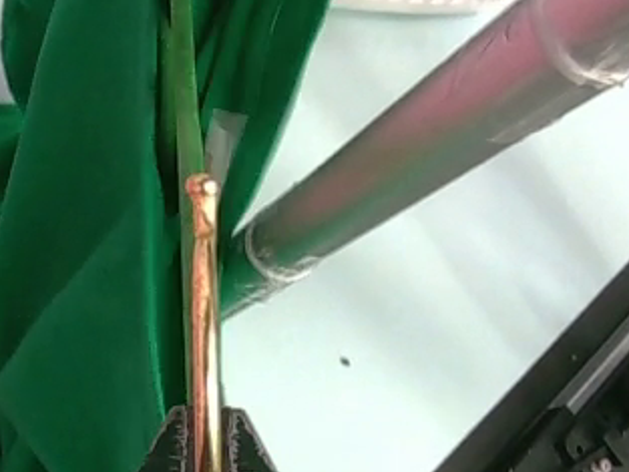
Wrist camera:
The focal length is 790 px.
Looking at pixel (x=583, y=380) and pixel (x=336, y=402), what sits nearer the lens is pixel (x=336, y=402).
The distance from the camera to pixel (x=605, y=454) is 61.0 cm.
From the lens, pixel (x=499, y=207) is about 66.5 cm away.
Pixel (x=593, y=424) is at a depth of 61.8 cm.
